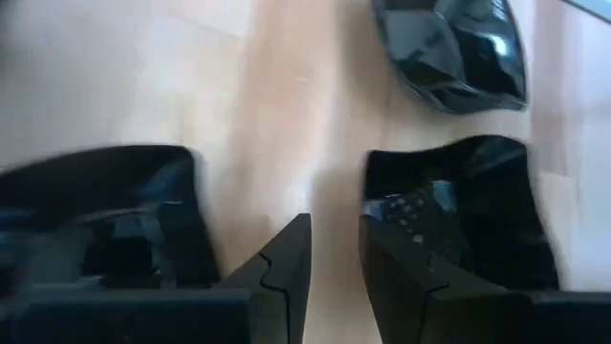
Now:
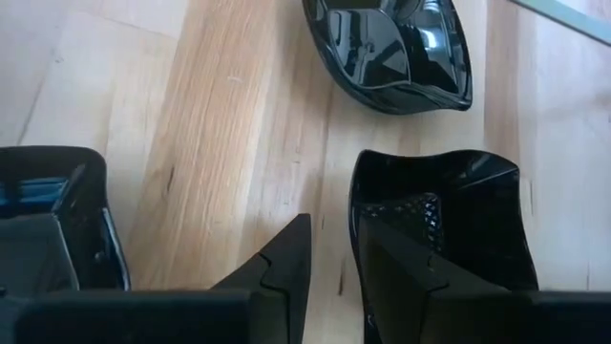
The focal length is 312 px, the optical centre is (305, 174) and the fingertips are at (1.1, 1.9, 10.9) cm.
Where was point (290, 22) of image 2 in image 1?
[352, 23]
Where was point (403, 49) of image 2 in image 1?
[458, 52]
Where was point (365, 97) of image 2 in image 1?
[420, 97]
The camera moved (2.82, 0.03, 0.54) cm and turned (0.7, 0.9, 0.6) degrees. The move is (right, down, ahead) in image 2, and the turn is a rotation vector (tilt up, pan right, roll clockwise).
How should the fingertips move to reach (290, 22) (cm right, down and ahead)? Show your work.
In image 1: (352, 23)
Lens distortion: small
Corrected for the turn = (352, 23) rotated by (-0.7, -0.9, -0.6) degrees = (345, 28)
Shift in x = 345 - 290 = 55 px
Pixels from centre = 345 - 305 = 40 px
Depth = (focal length * move right - pixels from centre * move ahead) / shift = (312 * 2.82 - 40 * 0.54) / 55 = (879.84 - 21.6) / 55 = 858.24 / 55 = 15.6 cm
Right of the camera = (x - centre x) * depth / focal length = (290 - 305) * 15.6 / 312 = -0.8 cm
Down from the camera = (y - centre y) * depth / focal length = (22 - 174) * 15.6 / 312 = -7.6 cm
From the fingertips = (right, down, depth) - fingertips = (-0.8, -7.6, 15.6) - (1.1, 1.9, 10.9) = (-1.9, -9.5, 4.7) cm
Between the fingers? no
